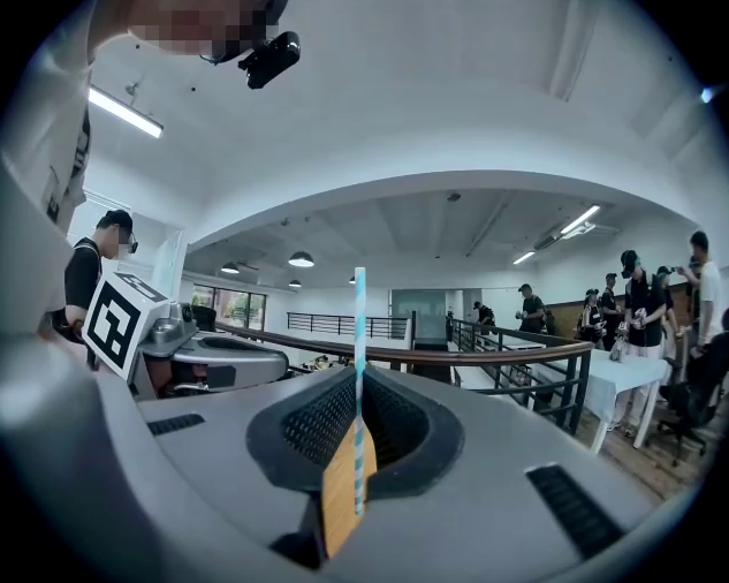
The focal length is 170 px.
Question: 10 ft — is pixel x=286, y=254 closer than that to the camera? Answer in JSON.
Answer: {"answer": false}

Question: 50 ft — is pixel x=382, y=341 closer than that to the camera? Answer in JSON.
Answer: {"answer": true}

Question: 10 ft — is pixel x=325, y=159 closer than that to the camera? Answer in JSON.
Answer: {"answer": true}

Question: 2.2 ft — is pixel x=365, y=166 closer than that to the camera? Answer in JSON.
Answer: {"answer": false}

